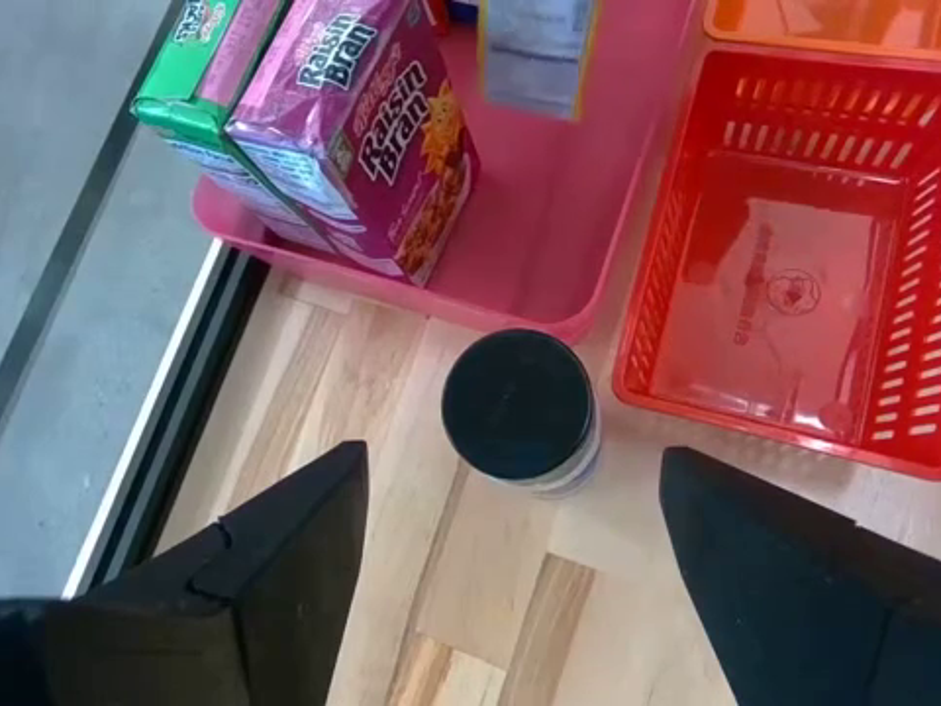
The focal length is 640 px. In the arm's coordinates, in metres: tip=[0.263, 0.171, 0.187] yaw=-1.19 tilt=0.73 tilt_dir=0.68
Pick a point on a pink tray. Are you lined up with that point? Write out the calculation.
Pink tray: at (534, 242)
Spot straight below the gripper: (592, 541)
Offset right in the picture ~ -0.018 m
Offset up in the picture ~ 0.141 m
Picture right, in the arm's axes = (cos(yaw), sin(yaw)) = (cos(-1.19), sin(-1.19)) = (0.372, -0.928)
Picture up, in the arm's axes = (-sin(yaw), cos(yaw)) = (0.928, 0.372)
Move = offset right * picture right + offset up * picture up = -0.018 * (0.372, -0.928) + 0.141 * (0.928, 0.372) = (0.124, 0.069) m
Target = tip + move = (0.263, 0.171) + (0.124, 0.069) = (0.387, 0.240) m
Distance to move = sqrt(0.124**2 + 0.069**2) = 0.142 m
Lined up (within 0.02 m)? 0.142 >= 0.02, so no
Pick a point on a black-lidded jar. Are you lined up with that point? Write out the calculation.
Black-lidded jar: at (520, 412)
Spot straight below the gripper: (592, 541)
Offset right in the picture ~ -0.010 m
Offset up in the picture ~ 0.028 m
Picture right, in the arm's axes = (cos(yaw), sin(yaw)) = (cos(-1.19), sin(-1.19)) = (0.372, -0.928)
Picture up, in the arm's axes = (-sin(yaw), cos(yaw)) = (0.928, 0.372)
Move = offset right * picture right + offset up * picture up = -0.010 * (0.372, -0.928) + 0.028 * (0.928, 0.372) = (0.022, 0.020) m
Target = tip + move = (0.263, 0.171) + (0.022, 0.020) = (0.285, 0.191) m
Distance to move = sqrt(0.022**2 + 0.020**2) = 0.030 m
Lined up (within 0.02 m)? 0.030 >= 0.02, so no
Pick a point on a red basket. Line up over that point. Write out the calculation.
Red basket: at (812, 297)
Spot straight below the gripper: (592, 541)
Offset right in the picture ~ 0.102 m
Offset up in the picture ~ 0.099 m
Picture right, in the arm's axes = (cos(yaw), sin(yaw)) = (cos(-1.19), sin(-1.19)) = (0.372, -0.928)
Picture up, in the arm's axes = (-sin(yaw), cos(yaw)) = (0.928, 0.372)
Move = offset right * picture right + offset up * picture up = 0.102 * (0.372, -0.928) + 0.099 * (0.928, 0.372) = (0.130, -0.058) m
Target = tip + move = (0.263, 0.171) + (0.130, -0.058) = (0.393, 0.113) m
Distance to move = sqrt(0.130**2 + (-0.058)**2) = 0.142 m
Already lined up (within 0.02 m)? 0.142 >= 0.02, so no
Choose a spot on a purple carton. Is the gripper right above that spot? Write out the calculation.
Purple carton: at (346, 124)
Spot straight below the gripper: (592, 541)
Offset right in the picture ~ -0.062 m
Offset up in the picture ~ 0.125 m
Picture right, in the arm's axes = (cos(yaw), sin(yaw)) = (cos(-1.19), sin(-1.19)) = (0.372, -0.928)
Picture up, in the arm's axes = (-sin(yaw), cos(yaw)) = (0.928, 0.372)
Move = offset right * picture right + offset up * picture up = -0.062 * (0.372, -0.928) + 0.125 * (0.928, 0.372) = (0.093, 0.104) m
Target = tip + move = (0.263, 0.171) + (0.093, 0.104) = (0.356, 0.275) m
Distance to move = sqrt(0.093**2 + 0.104**2) = 0.140 m
Lined up (within 0.02 m)? 0.140 >= 0.02, so no
